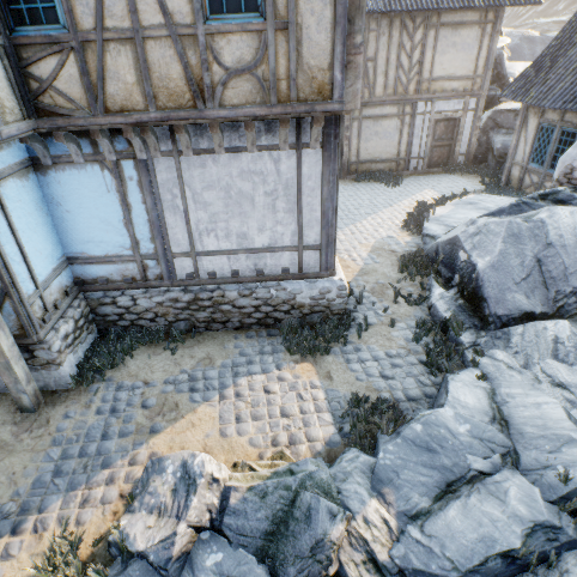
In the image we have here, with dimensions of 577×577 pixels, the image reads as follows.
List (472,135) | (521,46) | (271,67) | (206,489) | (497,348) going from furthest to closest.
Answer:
1. (521,46)
2. (472,135)
3. (497,348)
4. (271,67)
5. (206,489)

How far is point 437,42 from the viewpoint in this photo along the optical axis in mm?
14684

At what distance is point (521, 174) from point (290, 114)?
11.8 metres

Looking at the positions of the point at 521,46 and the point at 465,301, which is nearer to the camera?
the point at 465,301

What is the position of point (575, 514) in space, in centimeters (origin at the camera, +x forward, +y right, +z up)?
(457, 330, -261)

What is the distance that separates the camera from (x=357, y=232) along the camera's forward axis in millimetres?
11774

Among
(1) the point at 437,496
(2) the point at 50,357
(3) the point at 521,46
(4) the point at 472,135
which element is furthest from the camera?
(3) the point at 521,46

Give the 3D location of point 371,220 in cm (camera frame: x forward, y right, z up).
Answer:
(1257, 267, 220)

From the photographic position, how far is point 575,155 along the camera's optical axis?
994cm

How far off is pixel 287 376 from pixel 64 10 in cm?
598

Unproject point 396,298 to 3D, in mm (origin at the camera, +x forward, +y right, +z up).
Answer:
(8467, 2342, -219)

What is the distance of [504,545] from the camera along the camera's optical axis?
4032mm

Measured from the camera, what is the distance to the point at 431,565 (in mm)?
3940

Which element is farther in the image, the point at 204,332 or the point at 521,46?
the point at 521,46

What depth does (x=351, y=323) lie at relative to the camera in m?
7.84

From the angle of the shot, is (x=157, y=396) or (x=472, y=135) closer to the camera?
(x=157, y=396)

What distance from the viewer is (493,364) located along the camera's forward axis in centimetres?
649

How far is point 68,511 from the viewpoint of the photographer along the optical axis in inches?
182

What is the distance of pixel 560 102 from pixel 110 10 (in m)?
12.3

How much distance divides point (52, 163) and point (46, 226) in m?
1.07

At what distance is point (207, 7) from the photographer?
4710 mm

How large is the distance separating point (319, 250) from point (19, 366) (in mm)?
5253

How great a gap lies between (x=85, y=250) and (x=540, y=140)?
13.9m
